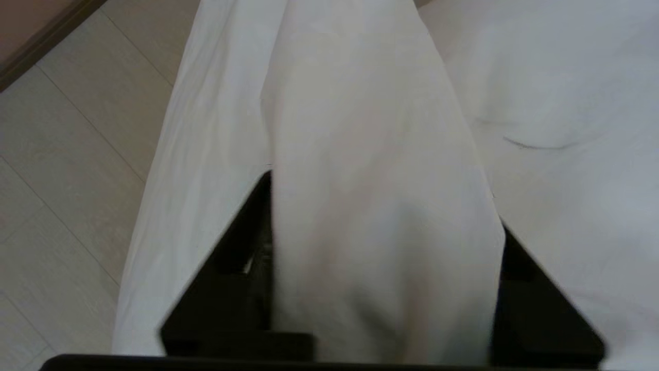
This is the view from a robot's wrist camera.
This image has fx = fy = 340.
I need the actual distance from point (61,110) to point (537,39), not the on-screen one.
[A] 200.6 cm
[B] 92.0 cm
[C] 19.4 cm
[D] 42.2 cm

[B] 92.0 cm

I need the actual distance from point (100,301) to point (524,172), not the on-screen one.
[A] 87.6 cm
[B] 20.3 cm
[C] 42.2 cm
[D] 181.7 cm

[A] 87.6 cm

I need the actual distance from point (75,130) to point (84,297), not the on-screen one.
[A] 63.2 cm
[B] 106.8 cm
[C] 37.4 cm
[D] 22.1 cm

[C] 37.4 cm

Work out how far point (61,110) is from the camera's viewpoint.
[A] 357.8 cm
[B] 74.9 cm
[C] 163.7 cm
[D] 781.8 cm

[B] 74.9 cm

